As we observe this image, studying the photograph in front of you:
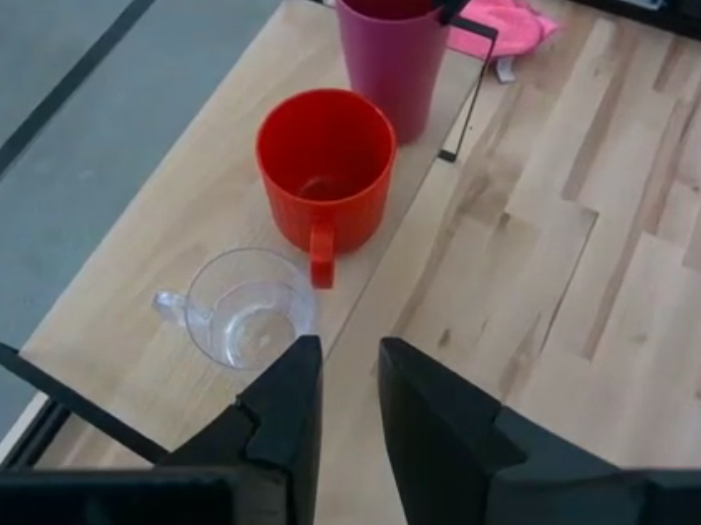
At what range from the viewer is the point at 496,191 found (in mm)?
595

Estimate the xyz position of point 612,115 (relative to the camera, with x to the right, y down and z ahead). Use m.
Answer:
(0.295, -0.168, 0.637)

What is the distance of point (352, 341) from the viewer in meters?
0.525

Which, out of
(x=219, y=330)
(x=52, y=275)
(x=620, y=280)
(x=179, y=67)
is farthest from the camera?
(x=179, y=67)

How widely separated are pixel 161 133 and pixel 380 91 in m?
1.391

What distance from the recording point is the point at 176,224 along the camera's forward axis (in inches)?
16.00

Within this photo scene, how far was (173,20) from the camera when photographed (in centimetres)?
179.4

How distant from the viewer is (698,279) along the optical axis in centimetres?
55.5

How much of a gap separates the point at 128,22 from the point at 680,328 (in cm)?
189.3

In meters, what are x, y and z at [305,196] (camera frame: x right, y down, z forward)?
(-0.034, -0.049, 0.400)

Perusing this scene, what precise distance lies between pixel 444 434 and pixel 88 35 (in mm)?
2082

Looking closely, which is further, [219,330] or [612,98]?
[612,98]

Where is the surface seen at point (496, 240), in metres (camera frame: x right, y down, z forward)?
(0.149, -0.022, 0.570)

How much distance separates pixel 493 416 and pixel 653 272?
1.839 feet

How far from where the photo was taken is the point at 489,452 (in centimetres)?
6.3

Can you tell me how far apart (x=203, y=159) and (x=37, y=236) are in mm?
1285

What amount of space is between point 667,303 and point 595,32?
1.164ft

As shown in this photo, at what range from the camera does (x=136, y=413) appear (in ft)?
1.145

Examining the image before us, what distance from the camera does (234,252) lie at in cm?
39.7

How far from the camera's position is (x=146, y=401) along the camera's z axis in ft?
1.157

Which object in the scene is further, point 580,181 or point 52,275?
point 52,275

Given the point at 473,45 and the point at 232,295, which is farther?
the point at 473,45

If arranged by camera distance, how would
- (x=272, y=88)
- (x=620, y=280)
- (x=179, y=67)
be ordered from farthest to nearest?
1. (x=179, y=67)
2. (x=620, y=280)
3. (x=272, y=88)
